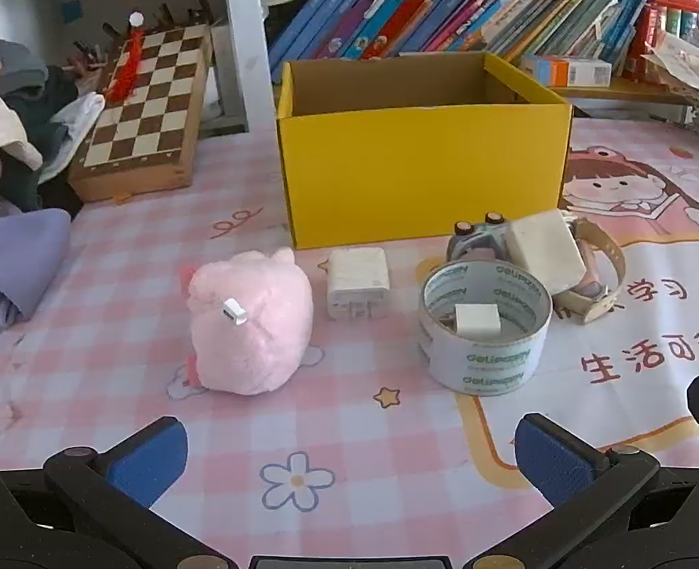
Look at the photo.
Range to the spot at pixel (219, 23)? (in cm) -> Close to 65.9cm.
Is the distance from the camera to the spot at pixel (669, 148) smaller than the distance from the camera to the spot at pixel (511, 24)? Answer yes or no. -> yes
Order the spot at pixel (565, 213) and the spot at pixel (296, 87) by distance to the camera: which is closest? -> The spot at pixel (565, 213) is closest.
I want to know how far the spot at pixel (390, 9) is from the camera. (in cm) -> About 66.5cm.
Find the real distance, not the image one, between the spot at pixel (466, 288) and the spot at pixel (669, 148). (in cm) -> About 49.7cm apart.
